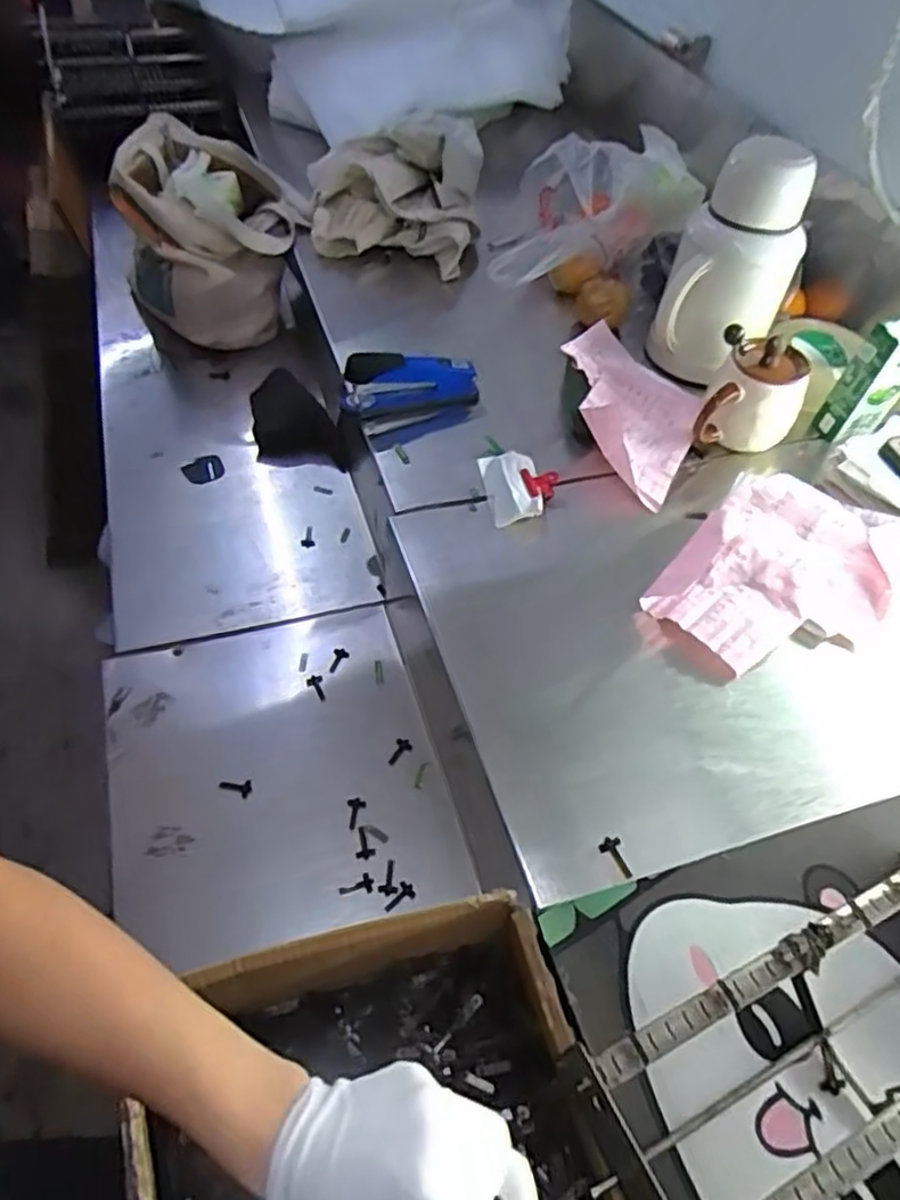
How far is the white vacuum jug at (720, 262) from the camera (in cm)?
80.5
